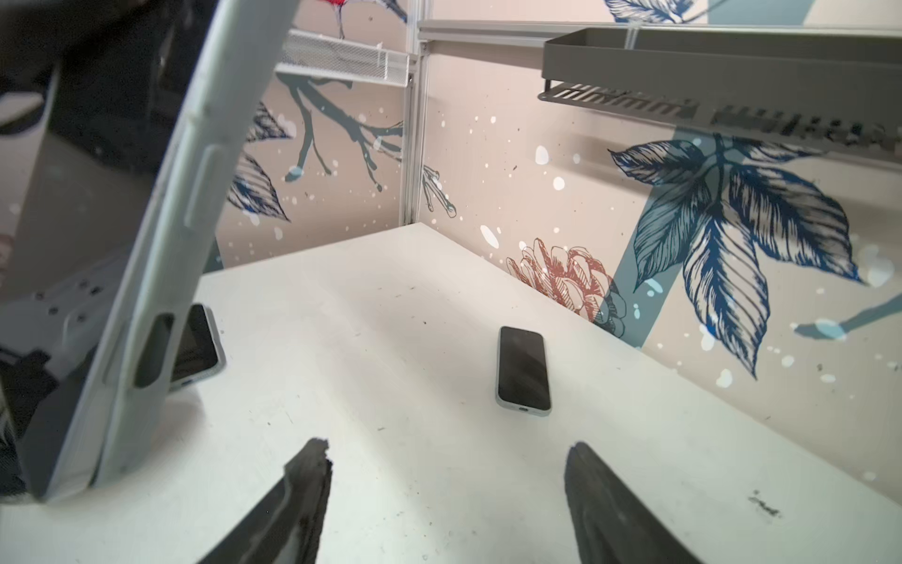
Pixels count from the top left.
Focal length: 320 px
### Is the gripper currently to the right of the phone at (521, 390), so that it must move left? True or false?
False

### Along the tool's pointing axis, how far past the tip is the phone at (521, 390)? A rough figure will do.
Still 25 cm.

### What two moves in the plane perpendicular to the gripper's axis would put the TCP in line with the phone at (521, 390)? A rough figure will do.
It's 10 cm to the right and 23 cm down.

